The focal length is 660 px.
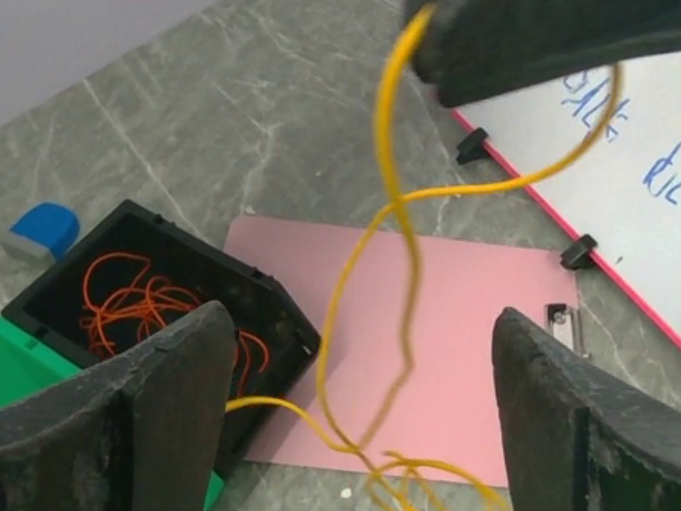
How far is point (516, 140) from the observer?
610mm

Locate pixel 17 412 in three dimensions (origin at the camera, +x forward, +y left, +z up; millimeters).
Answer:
(90, 42, -21)

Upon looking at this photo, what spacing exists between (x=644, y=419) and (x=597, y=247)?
501mm

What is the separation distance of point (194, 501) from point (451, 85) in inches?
3.50

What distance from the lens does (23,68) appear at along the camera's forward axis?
650 mm

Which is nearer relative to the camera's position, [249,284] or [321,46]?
[249,284]

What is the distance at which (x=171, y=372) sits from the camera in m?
0.110

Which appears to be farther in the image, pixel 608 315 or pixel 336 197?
pixel 336 197

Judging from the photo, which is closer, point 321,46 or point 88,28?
point 88,28

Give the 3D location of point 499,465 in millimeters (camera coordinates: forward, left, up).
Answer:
(479, -116, -153)

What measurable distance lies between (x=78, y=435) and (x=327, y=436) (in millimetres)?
424

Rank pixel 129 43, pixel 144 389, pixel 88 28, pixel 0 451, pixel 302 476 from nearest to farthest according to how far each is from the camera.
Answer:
pixel 0 451 → pixel 144 389 → pixel 302 476 → pixel 88 28 → pixel 129 43

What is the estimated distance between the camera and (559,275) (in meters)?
0.577

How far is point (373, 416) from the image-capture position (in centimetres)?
49.9

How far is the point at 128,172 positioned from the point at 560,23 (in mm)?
597

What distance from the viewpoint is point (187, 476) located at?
0.120 meters

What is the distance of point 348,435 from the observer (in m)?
0.490

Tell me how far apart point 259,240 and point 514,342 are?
1.571 feet

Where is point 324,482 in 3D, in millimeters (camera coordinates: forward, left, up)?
(471, 10, -159)

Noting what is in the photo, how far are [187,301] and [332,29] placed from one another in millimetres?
403

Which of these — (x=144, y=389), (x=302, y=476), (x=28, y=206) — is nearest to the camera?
(x=144, y=389)

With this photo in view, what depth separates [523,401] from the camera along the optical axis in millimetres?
116

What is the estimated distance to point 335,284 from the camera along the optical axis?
56.7cm
